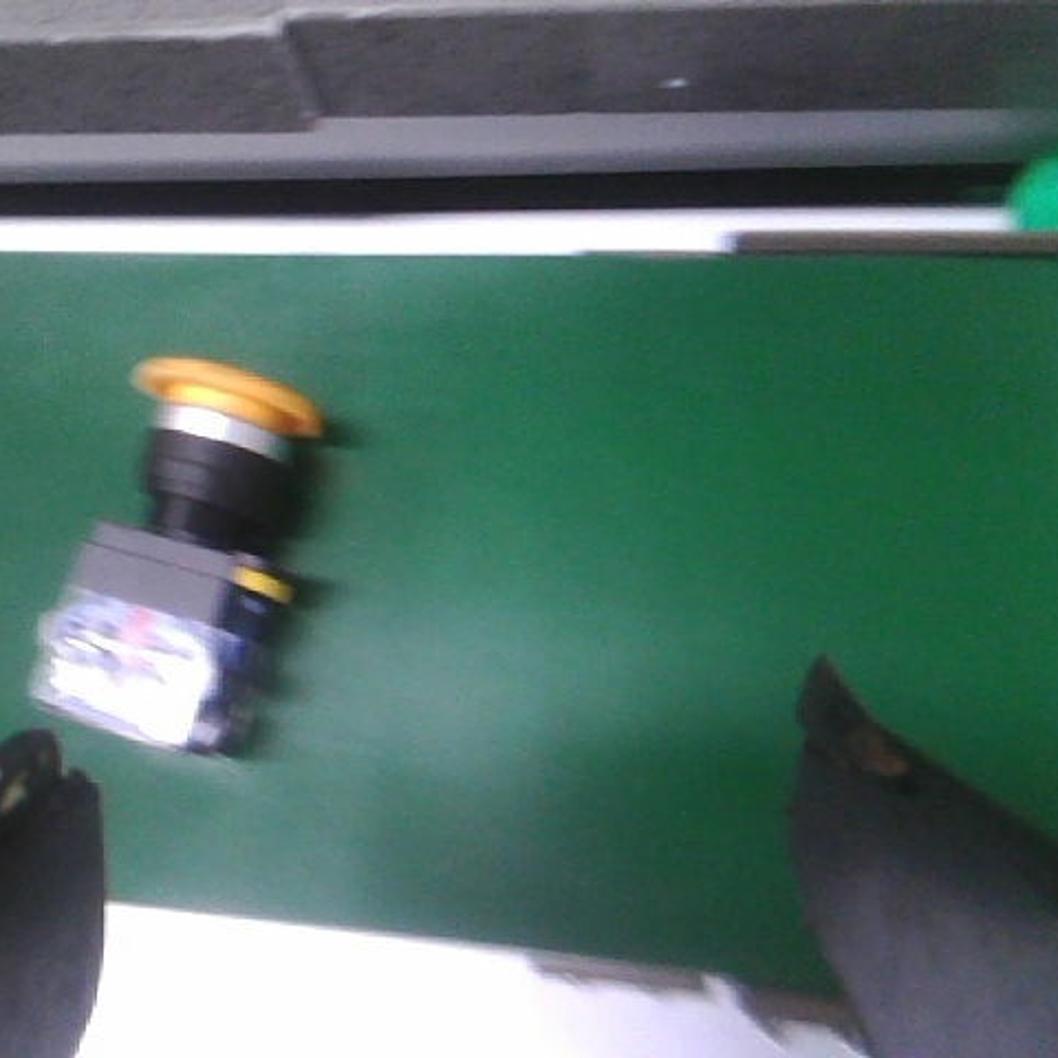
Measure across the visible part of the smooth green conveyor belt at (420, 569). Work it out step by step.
True size ≈ 14.6 cm
Opposite edges: (419, 934), (422, 259)
Size in the image = √((422 − 419)² + (934 − 259)²) = 675 px
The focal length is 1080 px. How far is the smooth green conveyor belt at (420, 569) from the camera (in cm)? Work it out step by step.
Depth = focal length × true size ÷ size in the image = 1080 × 14.6 ÷ 675 = 23.4 cm
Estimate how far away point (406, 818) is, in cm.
21.8
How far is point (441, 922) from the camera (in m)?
0.211
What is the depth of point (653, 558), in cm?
22.6
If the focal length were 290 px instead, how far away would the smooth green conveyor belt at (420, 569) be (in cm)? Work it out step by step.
Depth = focal length × true size ÷ size in the image = 290 × 14.6 ÷ 675 = 6.3 cm
